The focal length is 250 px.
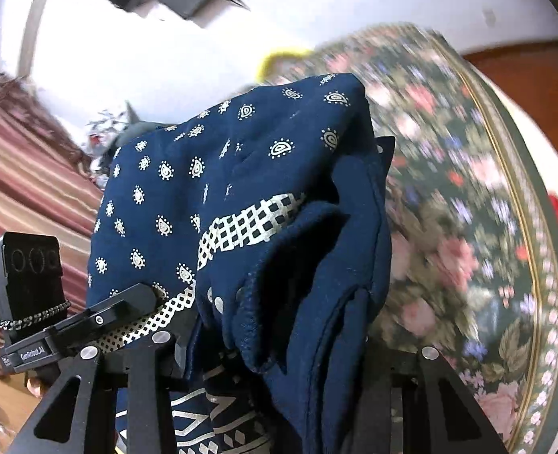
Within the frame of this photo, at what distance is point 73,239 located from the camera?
1346 millimetres

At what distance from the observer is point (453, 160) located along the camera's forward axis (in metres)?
0.258

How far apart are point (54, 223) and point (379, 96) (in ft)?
6.686

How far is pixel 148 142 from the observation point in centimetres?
14.5

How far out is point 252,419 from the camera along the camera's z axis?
86 mm

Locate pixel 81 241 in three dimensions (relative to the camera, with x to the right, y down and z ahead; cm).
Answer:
(-144.5, 10.3, 139.3)

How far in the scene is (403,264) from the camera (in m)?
0.228

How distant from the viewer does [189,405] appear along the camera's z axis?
0.083m

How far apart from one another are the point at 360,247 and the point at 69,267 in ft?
6.368

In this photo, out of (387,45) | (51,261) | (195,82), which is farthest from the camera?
(195,82)

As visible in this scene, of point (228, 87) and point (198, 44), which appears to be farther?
point (228, 87)

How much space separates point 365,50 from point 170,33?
1154 mm

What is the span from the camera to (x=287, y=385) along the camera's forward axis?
0.070 m

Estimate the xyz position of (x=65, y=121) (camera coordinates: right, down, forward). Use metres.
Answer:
(-1.826, -0.943, 1.393)

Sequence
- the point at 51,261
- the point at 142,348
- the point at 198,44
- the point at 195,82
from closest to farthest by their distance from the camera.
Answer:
the point at 142,348, the point at 51,261, the point at 198,44, the point at 195,82

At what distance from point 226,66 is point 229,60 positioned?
0.041 m

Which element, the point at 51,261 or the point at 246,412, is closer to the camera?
the point at 246,412

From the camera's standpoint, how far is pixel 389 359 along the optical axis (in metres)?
0.069

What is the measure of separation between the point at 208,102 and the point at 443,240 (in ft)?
5.000

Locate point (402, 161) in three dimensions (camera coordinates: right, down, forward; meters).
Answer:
(0.160, -0.083, 0.282)

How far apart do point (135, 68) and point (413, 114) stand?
156.8 cm

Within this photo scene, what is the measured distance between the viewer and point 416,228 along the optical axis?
0.241m

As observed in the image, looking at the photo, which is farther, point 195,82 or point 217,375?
point 195,82
